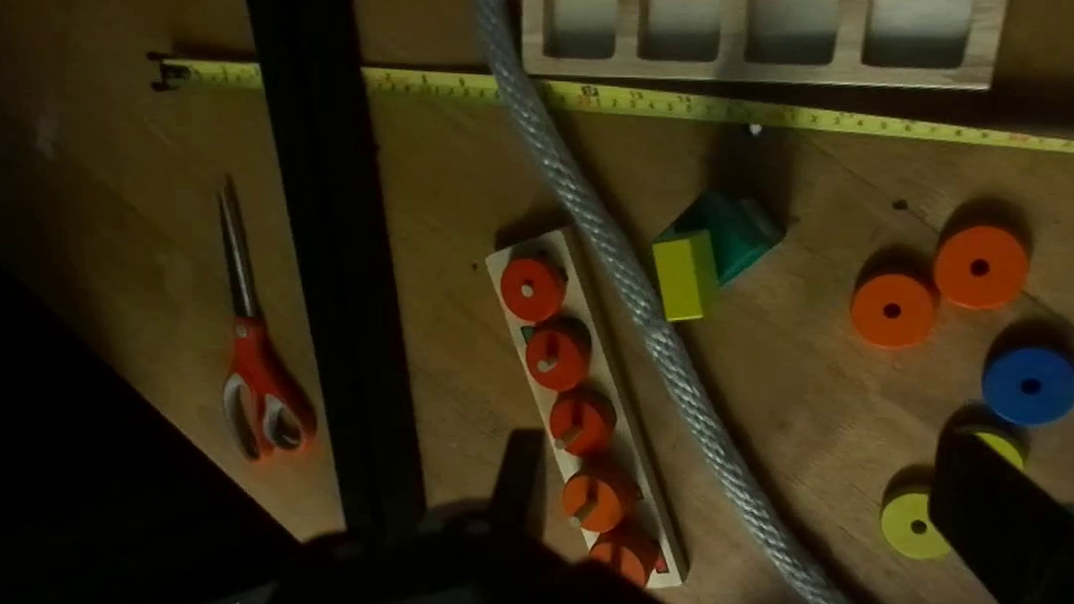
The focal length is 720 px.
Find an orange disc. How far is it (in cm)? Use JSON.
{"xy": [982, 260], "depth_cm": 30.5}
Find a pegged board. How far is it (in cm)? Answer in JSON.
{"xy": [881, 43], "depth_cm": 29.9}
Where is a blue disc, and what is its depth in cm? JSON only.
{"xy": [1031, 387], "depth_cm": 31.6}
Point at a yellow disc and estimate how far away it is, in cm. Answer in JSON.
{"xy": [912, 535], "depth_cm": 35.7}
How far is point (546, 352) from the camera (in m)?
0.396
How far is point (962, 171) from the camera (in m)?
0.308
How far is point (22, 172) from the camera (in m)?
0.592
